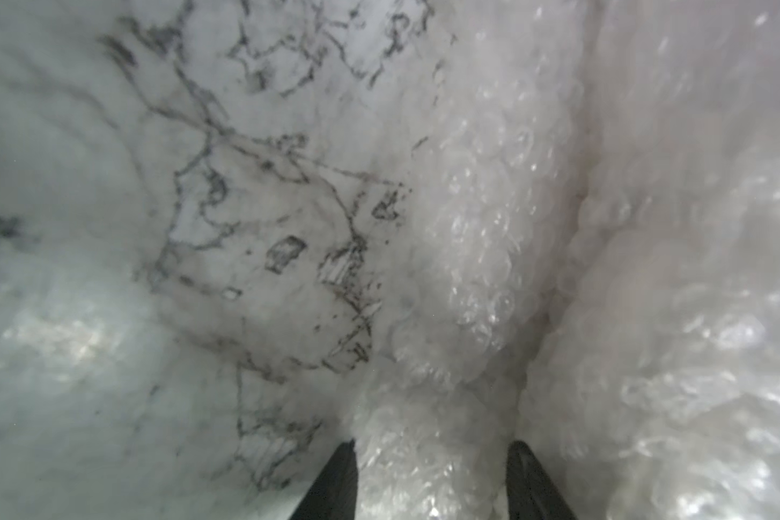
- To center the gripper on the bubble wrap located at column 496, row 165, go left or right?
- right
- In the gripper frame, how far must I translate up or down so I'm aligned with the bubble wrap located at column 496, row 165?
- 65 mm up
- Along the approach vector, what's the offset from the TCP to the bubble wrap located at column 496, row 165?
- 34 mm
